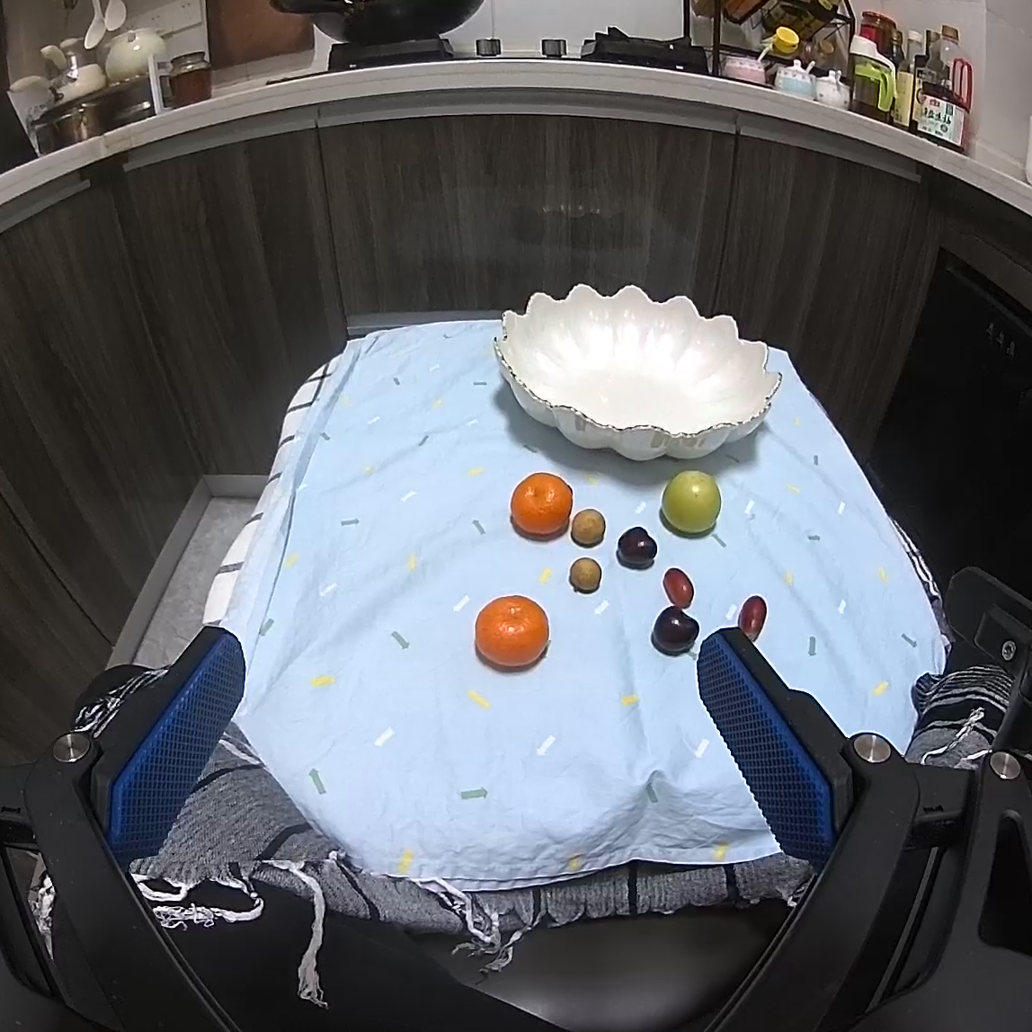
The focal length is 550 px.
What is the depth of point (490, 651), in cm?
32.4
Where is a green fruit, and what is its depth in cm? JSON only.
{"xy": [689, 498], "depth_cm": 39.9}
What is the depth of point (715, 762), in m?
0.271
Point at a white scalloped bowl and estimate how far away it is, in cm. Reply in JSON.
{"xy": [639, 377], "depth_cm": 58.4}
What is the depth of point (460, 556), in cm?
40.6
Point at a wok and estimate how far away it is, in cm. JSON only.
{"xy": [410, 15], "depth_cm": 68.2}
